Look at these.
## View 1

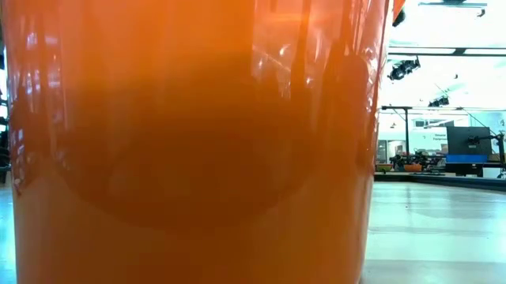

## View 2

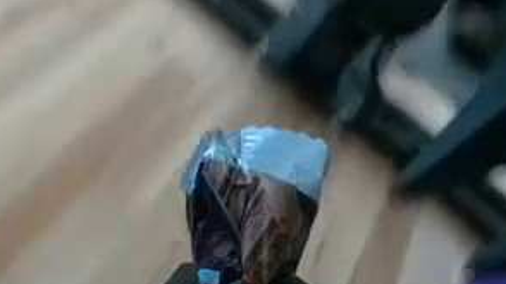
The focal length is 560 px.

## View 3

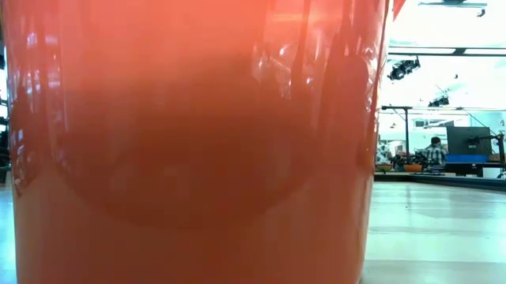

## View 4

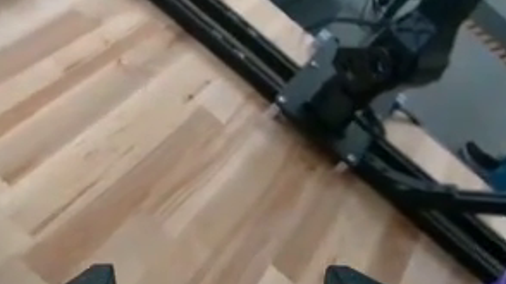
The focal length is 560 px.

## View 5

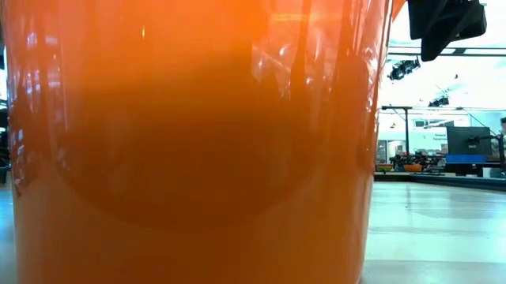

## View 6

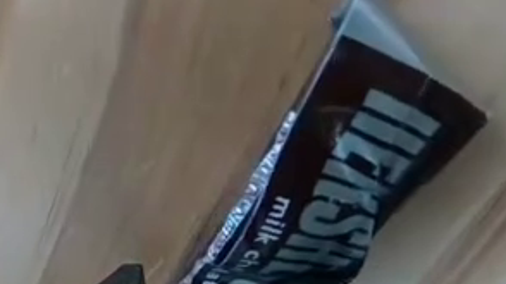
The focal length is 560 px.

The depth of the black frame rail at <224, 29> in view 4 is 735 millimeters.
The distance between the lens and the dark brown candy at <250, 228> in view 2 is 88 millimeters.
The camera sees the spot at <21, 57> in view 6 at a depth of 85 millimeters.
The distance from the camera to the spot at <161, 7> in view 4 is 712 millimeters.
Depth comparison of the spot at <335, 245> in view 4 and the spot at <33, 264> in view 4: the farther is the spot at <335, 245> in view 4.
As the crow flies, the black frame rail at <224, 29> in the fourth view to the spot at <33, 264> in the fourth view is 417 millimeters.
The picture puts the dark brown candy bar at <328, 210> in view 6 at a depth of 90 millimeters.
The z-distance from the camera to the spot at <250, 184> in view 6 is 90 millimeters.
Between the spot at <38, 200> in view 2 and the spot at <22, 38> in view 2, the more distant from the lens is the spot at <22, 38> in view 2.
